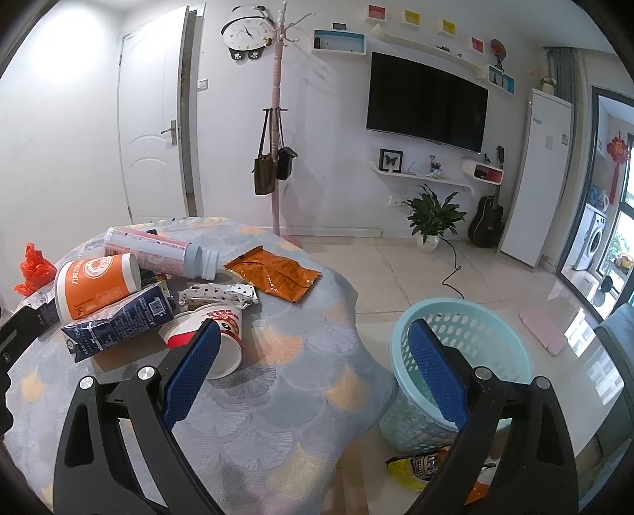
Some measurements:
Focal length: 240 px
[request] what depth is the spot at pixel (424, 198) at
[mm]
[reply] The spot at pixel (424, 198) sits about 1706 millimetres away.
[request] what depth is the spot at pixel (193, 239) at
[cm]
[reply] The camera is 39.9 centimetres from the spot at pixel (193, 239).
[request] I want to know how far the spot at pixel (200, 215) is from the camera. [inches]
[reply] Somewhere near 73.9 inches.
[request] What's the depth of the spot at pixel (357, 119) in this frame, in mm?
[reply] It's 1551 millimetres away.
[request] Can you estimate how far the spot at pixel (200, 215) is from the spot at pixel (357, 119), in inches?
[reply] Somewhere around 57.7 inches.
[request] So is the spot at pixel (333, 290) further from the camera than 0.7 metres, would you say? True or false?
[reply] False
